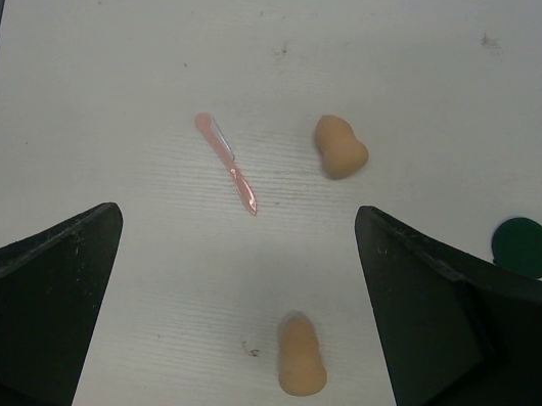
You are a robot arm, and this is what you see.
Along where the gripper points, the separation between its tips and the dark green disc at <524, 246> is 8.1 cm.
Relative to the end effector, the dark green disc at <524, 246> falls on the right.
